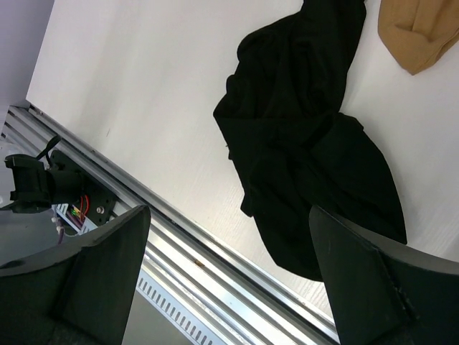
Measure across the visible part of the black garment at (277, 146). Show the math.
True span ≈ 16.0 cm
Endpoints: (230, 155), (362, 131)
Apparent span = √((362 - 230)² + (155 - 131)²) = 134 px
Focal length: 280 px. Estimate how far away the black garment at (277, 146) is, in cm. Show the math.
Distance from the camera = focal length · true span / apparent span = 280 · 16.0 / 134 = 33.4 cm
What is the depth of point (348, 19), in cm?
32.7
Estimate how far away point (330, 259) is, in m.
0.121
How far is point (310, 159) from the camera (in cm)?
31.1
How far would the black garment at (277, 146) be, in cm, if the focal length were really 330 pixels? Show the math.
Distance from the camera = focal length · true span / apparent span = 330 · 16.0 / 134 = 39.4 cm
